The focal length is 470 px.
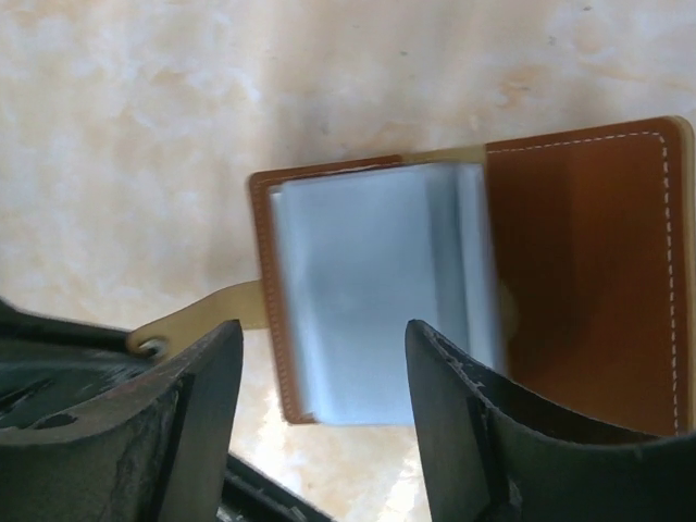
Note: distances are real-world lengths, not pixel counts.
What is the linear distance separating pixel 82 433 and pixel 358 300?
0.106 m

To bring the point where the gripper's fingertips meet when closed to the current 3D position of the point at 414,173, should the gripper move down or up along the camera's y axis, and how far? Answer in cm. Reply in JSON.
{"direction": "up", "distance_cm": 4.9}

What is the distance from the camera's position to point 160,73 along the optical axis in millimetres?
217

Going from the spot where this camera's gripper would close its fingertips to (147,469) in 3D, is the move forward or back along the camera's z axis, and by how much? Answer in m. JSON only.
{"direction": "back", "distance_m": 0.079}

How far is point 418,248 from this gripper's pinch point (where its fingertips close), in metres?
0.039

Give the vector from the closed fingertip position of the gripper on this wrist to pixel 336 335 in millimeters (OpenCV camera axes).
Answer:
(4, 5, 17)

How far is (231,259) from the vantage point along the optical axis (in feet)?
0.729

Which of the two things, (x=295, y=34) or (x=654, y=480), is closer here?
(x=654, y=480)

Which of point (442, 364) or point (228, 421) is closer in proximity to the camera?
point (442, 364)

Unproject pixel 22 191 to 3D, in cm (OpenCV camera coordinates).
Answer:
(-20.5, -4.3, 28.8)

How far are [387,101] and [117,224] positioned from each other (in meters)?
0.166

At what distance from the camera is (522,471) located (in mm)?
61

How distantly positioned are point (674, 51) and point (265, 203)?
0.431ft

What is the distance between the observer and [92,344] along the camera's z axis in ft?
0.527

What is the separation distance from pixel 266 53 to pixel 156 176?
0.087 m

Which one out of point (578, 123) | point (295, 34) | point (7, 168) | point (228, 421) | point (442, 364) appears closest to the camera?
point (442, 364)

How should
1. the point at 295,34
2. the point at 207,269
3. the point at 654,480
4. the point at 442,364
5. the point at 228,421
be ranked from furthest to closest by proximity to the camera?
the point at 207,269 > the point at 295,34 > the point at 228,421 > the point at 442,364 > the point at 654,480

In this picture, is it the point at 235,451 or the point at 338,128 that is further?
the point at 235,451

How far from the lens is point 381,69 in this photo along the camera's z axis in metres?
0.171

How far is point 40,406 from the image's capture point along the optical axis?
0.153 metres

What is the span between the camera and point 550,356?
0.156 m

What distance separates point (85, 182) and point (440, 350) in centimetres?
23.2

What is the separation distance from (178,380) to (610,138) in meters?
0.134

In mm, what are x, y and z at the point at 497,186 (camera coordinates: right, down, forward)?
(48, -24, 153)

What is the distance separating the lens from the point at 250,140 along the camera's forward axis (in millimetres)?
203

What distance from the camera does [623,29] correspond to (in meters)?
0.137

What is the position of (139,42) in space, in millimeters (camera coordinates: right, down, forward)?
(-99, -103, 219)
